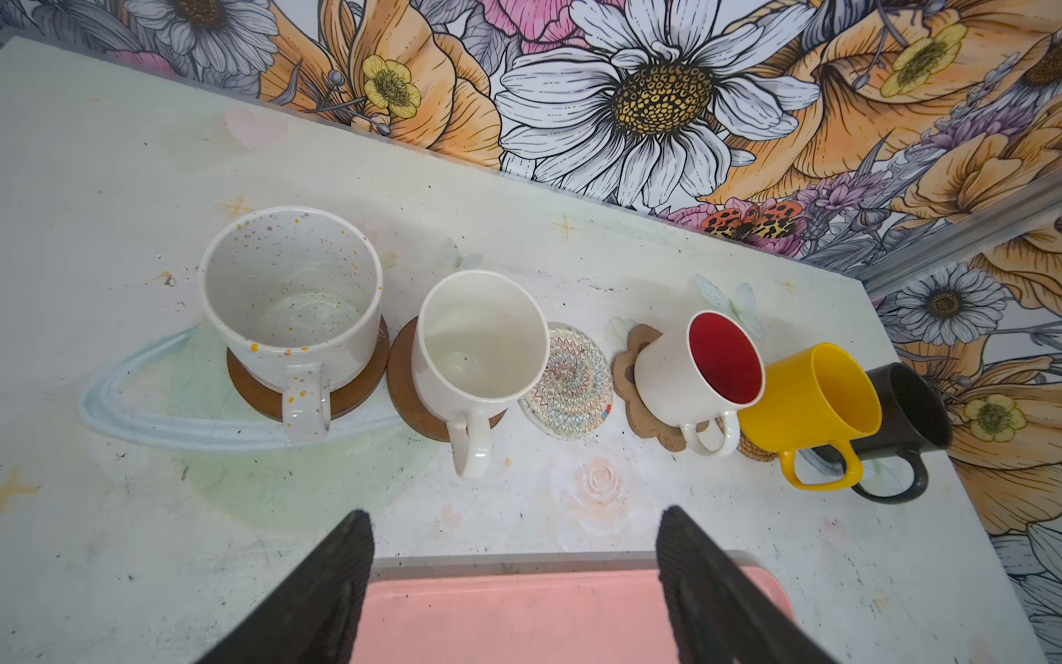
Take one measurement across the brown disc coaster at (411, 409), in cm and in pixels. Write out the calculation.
Real size ~ 8.0 cm
Edges: (397, 336), (425, 436)
Apparent size = sqrt((425 - 397)**2 + (436 - 336)**2) = 104 px
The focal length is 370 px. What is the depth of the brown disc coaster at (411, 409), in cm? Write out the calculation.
Depth = focal length * real size / apparent size = 370 * 8.0 / 104 = 28.5 cm
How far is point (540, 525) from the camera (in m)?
0.30
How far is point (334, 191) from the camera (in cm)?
36.3
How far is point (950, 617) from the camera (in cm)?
40.1
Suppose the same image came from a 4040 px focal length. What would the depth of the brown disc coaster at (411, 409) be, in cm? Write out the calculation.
Depth = focal length * real size / apparent size = 4040 * 8.0 / 104 = 310.8 cm
